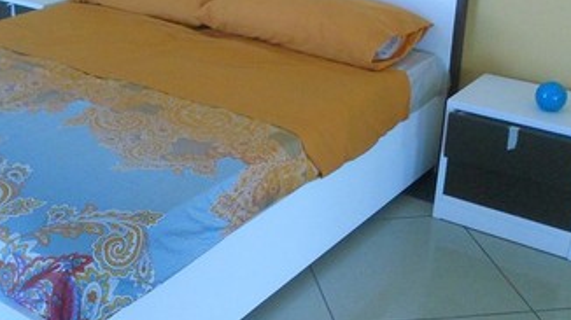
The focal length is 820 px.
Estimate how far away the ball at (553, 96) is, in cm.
278.2
